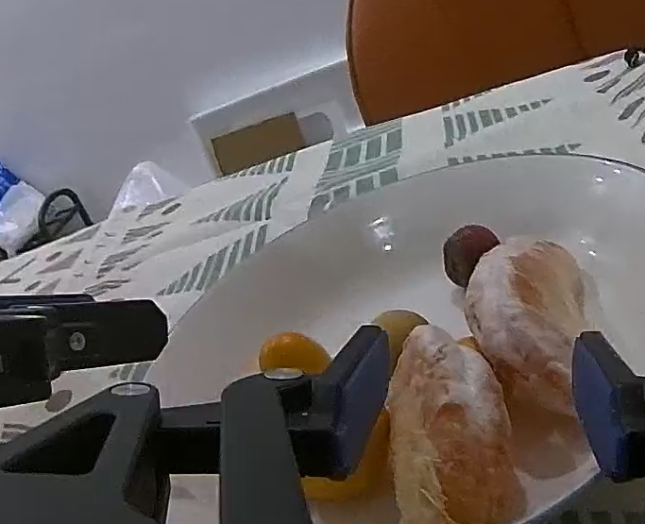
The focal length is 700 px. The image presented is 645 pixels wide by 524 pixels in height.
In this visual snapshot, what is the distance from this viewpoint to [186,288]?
1.335ft

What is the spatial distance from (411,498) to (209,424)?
0.325ft

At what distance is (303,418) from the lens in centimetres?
9.8

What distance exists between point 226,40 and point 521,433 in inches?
66.52

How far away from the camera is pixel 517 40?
692 millimetres

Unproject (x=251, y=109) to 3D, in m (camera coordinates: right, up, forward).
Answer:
(-0.188, 0.382, 1.774)

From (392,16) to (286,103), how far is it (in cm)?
110.4

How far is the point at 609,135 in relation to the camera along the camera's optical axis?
0.343 metres

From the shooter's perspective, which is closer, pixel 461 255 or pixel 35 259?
pixel 461 255

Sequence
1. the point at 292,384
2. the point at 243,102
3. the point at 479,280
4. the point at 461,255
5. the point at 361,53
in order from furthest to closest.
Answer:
the point at 243,102 > the point at 361,53 > the point at 461,255 > the point at 479,280 > the point at 292,384

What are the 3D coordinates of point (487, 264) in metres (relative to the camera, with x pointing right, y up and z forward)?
(0.052, -0.001, 0.220)

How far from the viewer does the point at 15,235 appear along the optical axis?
6.204 ft

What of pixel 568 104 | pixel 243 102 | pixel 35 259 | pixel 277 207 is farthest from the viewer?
pixel 243 102

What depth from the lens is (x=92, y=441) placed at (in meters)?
0.089

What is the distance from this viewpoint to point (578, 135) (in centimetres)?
36.3

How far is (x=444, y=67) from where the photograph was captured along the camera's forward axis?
67.6cm

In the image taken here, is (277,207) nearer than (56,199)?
Yes

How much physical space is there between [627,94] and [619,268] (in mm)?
183

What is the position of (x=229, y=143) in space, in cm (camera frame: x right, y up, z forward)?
(-24.7, 30.1, 182.0)

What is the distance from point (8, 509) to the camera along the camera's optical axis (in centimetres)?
6.5

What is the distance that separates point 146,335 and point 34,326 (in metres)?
0.042

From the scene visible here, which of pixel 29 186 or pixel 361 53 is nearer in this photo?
pixel 361 53

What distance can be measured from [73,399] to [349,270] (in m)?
0.165
